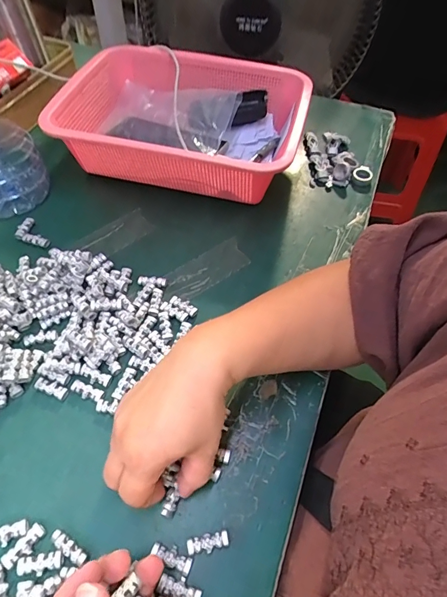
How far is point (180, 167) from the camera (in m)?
0.45
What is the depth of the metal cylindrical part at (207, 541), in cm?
27.5
